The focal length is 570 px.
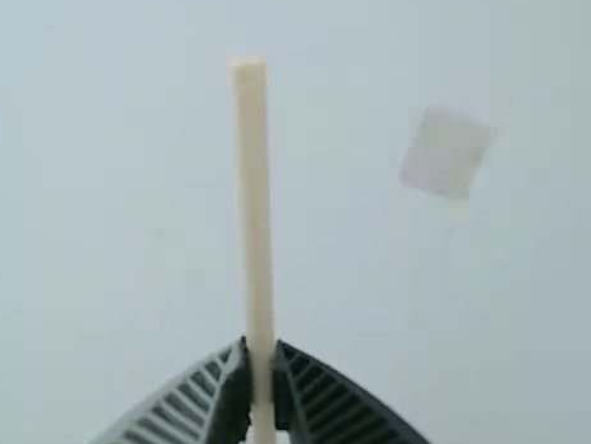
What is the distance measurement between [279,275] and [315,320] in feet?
0.15

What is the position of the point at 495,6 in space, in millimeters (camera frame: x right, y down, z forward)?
(134, -144, 392)

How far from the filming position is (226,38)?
1.186 ft

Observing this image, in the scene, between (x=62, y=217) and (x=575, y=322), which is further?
(x=575, y=322)

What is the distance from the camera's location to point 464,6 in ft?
1.28

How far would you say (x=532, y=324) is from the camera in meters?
0.45

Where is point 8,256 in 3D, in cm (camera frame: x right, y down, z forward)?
(-18.2, 2.2, 36.7)

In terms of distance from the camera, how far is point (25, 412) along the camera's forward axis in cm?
39.3

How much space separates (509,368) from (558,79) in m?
0.23

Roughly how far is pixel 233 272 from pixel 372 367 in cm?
13.6

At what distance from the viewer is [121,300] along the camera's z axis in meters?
0.39

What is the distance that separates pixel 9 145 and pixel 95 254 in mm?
83

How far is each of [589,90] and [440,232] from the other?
0.14 m

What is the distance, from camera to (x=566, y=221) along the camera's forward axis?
433 mm

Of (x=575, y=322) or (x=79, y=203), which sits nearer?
(x=79, y=203)

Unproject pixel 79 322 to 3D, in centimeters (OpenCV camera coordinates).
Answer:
(-14.6, 6.8, 38.6)

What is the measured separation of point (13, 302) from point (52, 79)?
145mm

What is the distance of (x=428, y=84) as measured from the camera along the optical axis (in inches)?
15.53

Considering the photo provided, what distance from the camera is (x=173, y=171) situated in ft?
1.23

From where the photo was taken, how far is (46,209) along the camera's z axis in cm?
36.5
